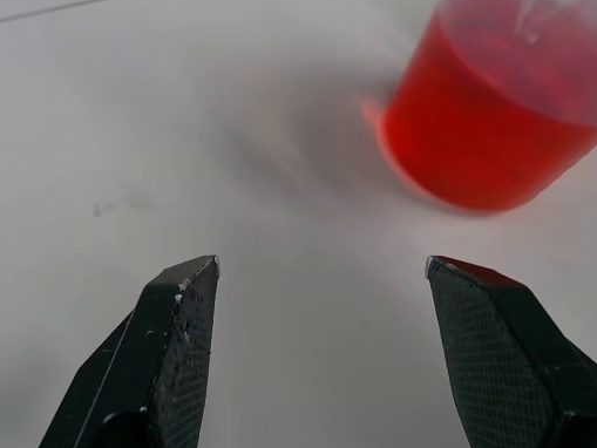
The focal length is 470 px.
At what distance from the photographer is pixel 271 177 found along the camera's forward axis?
195 mm

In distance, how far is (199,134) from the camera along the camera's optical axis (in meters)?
0.20

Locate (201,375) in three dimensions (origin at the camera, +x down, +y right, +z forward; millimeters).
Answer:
(27, -17, 80)

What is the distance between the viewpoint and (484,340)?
7.6cm

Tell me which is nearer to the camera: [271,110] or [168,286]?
[168,286]

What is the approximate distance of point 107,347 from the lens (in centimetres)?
6.6

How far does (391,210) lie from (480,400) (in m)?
0.13

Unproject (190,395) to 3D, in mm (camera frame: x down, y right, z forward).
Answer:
(28, -17, 73)

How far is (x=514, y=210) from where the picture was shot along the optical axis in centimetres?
22.4

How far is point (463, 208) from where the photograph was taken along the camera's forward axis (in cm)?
21.0

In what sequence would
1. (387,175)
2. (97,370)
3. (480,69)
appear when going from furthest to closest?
(387,175) > (480,69) > (97,370)

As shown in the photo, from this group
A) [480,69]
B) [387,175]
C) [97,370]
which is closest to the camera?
[97,370]

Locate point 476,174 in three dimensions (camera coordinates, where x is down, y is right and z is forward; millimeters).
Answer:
(-20, 72, 191)

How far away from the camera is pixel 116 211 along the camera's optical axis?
6.63 inches

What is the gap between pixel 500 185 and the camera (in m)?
0.19

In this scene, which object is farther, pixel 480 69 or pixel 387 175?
pixel 387 175

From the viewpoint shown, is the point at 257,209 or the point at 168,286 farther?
the point at 257,209

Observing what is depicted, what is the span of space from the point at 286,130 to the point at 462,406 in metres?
0.15

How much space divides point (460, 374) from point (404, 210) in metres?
0.13

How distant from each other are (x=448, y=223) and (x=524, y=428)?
153 mm

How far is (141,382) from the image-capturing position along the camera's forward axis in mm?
60
